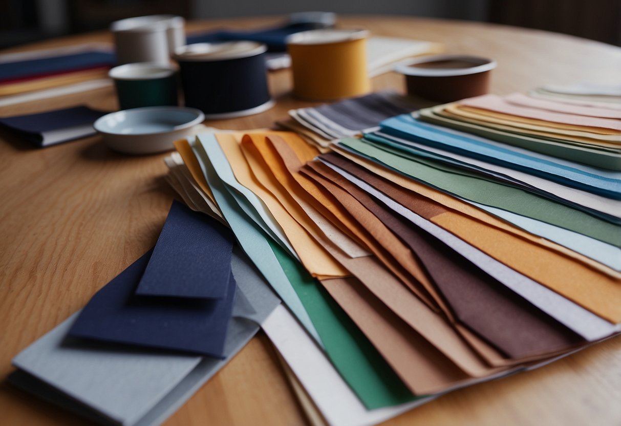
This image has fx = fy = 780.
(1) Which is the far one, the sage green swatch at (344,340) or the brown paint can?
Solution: brown paint can
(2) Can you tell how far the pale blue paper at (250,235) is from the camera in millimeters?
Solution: 563
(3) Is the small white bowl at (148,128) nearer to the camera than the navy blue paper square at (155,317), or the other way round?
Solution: navy blue paper square
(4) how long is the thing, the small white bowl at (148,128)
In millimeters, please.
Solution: 112
